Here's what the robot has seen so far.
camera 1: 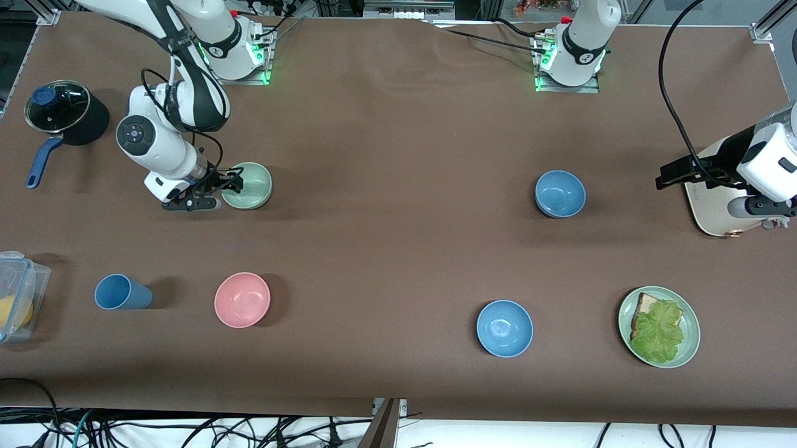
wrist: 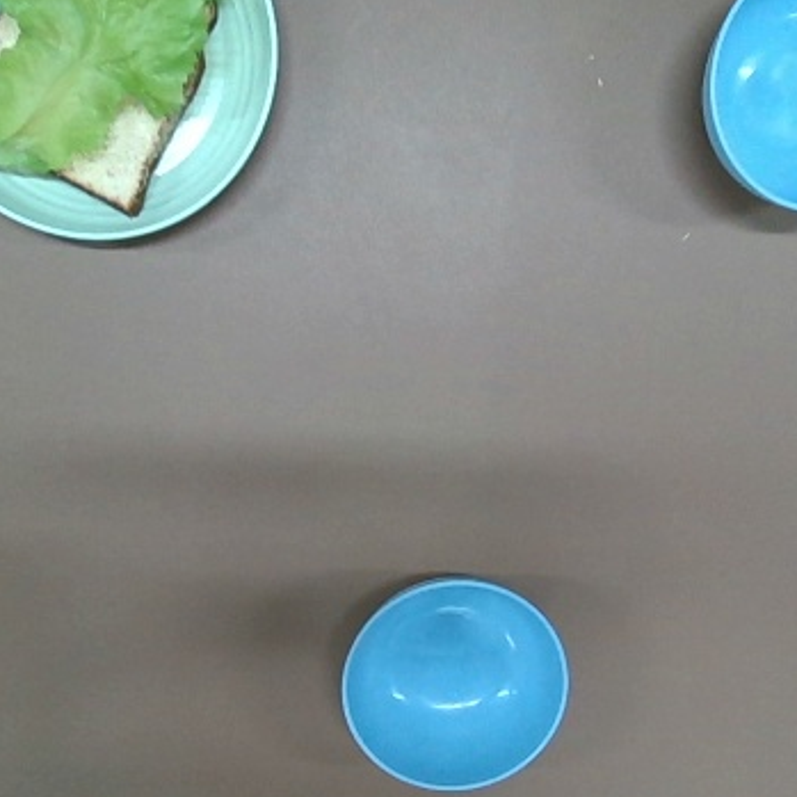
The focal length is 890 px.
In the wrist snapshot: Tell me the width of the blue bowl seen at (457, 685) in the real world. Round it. Approximately 13 centimeters.
